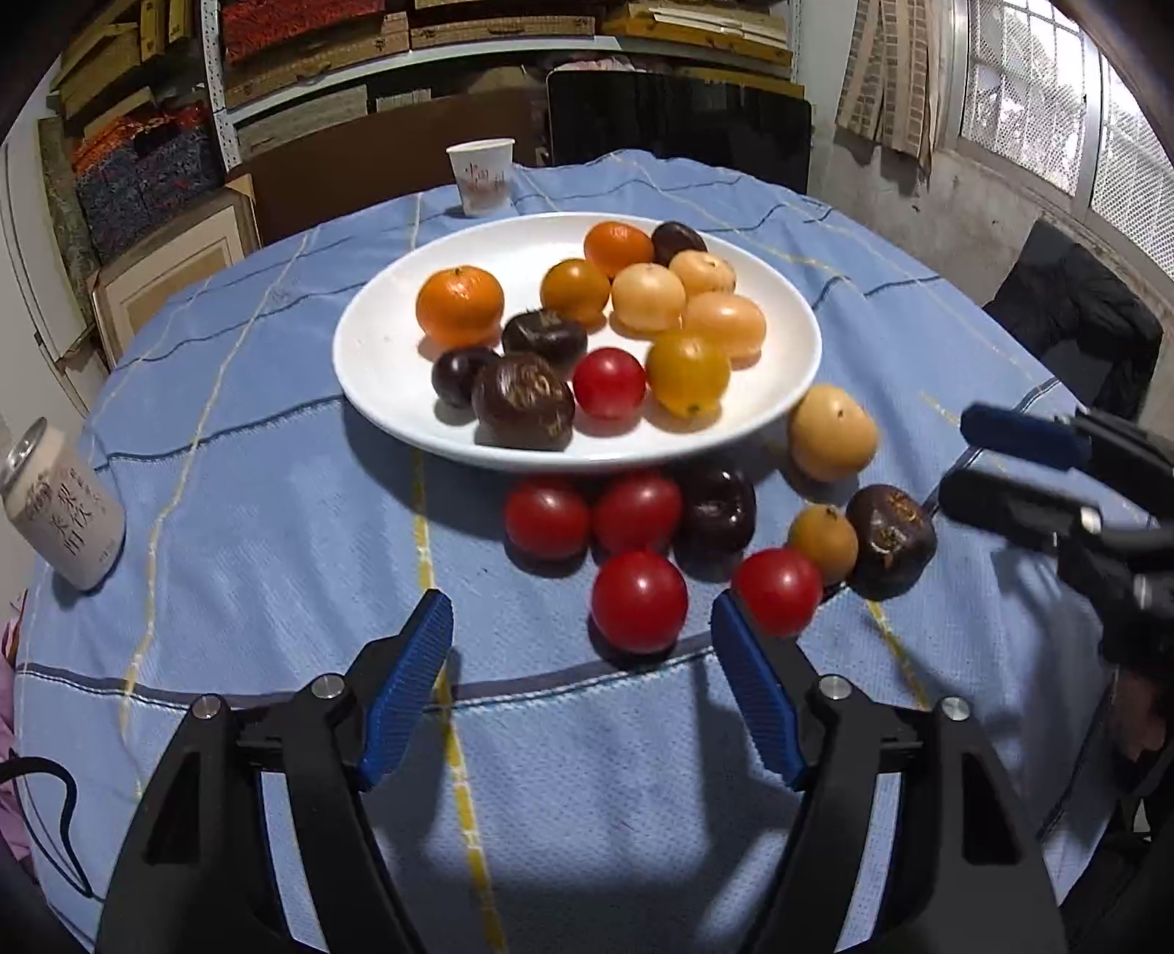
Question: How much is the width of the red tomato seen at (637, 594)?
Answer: roughly 2.8 cm

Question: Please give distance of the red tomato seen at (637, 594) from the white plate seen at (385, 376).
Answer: roughly 16.5 cm

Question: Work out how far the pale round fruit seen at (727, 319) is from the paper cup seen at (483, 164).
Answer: roughly 34.0 cm

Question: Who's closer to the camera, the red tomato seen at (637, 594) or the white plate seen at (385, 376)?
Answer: the red tomato

